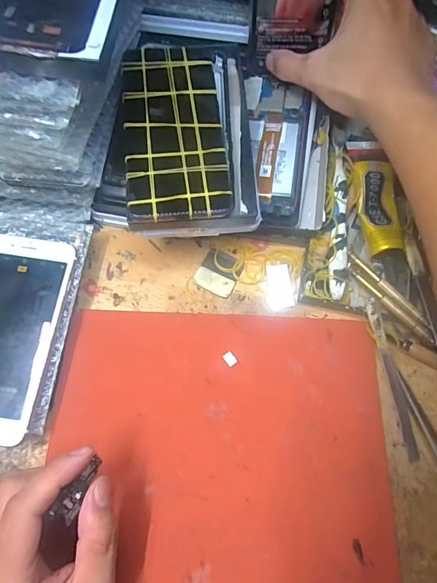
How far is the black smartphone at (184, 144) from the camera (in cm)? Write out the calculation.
Edge pixels: (172, 47), (181, 219)
True size across the line of sight ≈ 13.5 cm
Apparent size = sqrt((181 - 172)^2 + (219 - 47)^2) = 172 px
Focal length ≈ 390 px
Distance from the camera = focal length * true size / apparent size = 390 * 13.5 / 172 = 30.6 cm
